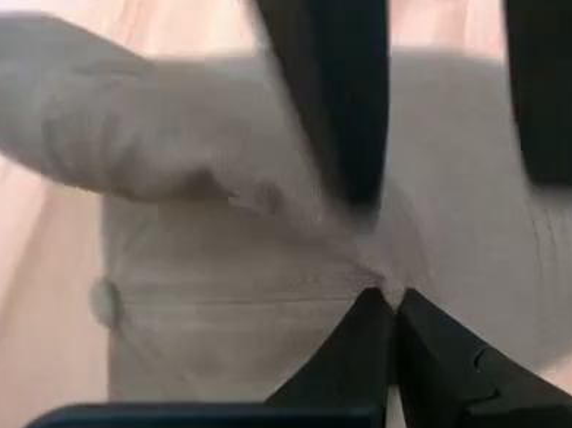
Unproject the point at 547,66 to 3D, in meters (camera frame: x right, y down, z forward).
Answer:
(0.041, -0.024, 0.071)

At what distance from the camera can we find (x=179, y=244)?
222 millimetres

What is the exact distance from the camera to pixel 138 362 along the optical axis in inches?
8.18

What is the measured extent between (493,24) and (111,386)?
0.282 m

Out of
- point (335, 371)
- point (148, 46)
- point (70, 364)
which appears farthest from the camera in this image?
point (148, 46)

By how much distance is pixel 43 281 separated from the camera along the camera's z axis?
0.702 feet

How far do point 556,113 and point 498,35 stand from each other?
23.7 centimetres

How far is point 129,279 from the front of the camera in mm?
217

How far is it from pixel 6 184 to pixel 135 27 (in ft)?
0.336

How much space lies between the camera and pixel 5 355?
0.203 m

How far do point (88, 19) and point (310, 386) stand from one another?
0.257m

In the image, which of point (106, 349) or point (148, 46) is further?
point (148, 46)

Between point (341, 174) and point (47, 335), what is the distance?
179 mm

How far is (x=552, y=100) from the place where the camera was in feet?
0.233

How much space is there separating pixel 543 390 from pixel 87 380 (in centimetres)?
18.8

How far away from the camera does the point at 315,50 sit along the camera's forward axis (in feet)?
0.202

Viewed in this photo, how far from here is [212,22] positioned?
26.6 cm

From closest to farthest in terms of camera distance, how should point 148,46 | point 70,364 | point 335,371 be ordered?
point 335,371 → point 70,364 → point 148,46

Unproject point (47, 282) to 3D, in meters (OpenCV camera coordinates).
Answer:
(-0.100, 0.029, 0.214)

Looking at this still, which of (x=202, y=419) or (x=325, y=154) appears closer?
(x=202, y=419)

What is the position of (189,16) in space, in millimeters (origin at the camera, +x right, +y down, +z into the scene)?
(-51, -106, 267)

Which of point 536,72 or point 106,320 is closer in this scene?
point 536,72

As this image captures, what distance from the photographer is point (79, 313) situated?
0.688ft
